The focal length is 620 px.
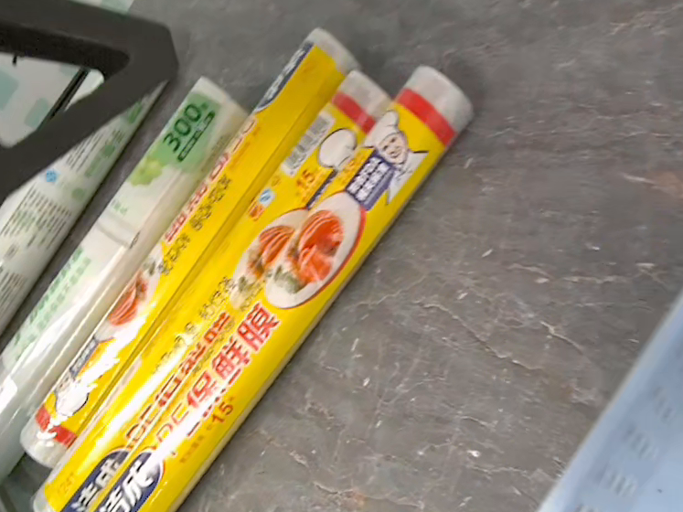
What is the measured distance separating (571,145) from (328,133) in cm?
13.5

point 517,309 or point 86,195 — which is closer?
point 517,309

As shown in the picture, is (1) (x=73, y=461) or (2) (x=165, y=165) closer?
(1) (x=73, y=461)

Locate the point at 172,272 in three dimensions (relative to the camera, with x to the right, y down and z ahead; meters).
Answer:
(-0.103, 0.010, 0.389)

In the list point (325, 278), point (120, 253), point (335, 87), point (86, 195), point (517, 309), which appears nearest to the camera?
point (517, 309)

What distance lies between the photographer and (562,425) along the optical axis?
0.269 metres

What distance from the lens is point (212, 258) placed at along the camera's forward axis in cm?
38.2

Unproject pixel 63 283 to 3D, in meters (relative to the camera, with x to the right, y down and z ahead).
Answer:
(-0.182, 0.018, 0.423)

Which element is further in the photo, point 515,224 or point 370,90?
point 370,90

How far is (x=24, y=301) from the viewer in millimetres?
517

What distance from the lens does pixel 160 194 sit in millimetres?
415

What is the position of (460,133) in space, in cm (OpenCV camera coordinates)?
(7.0, -6.6, 35.8)

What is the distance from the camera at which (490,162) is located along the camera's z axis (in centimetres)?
34.0

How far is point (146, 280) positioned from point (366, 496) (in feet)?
0.615

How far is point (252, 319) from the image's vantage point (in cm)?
33.5

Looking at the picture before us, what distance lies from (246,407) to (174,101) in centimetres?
27.6

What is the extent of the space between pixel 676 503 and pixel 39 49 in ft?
0.898

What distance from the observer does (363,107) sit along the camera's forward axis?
0.355 m

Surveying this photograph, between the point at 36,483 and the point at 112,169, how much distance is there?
0.232 m

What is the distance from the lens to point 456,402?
299mm

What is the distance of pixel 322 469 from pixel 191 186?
19.6 cm

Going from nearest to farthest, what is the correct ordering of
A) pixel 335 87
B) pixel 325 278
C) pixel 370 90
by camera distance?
pixel 325 278 < pixel 370 90 < pixel 335 87

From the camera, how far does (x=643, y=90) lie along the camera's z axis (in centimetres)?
30.8
